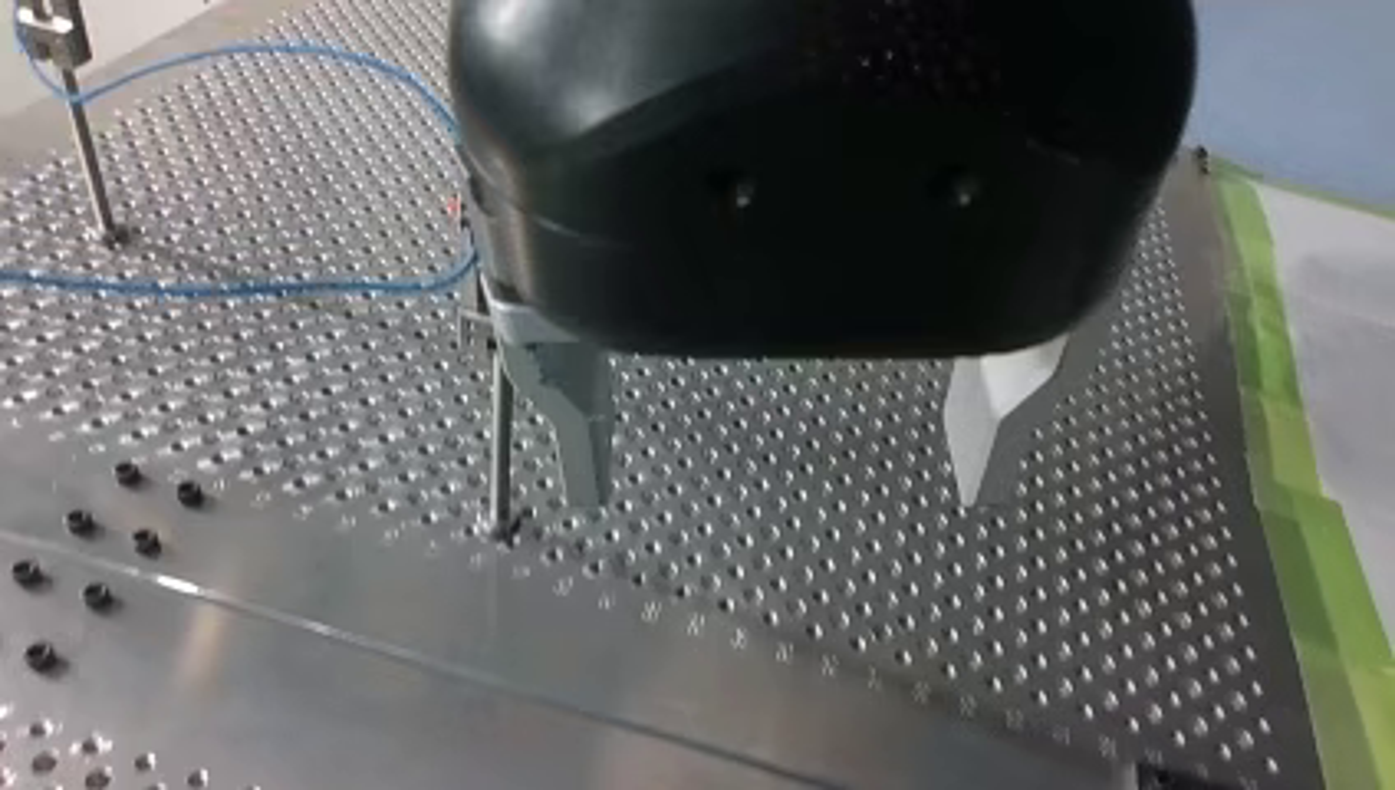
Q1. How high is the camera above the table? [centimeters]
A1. The camera is at 35.3 cm.

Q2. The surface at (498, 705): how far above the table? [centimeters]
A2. Its height is 0.0 cm.

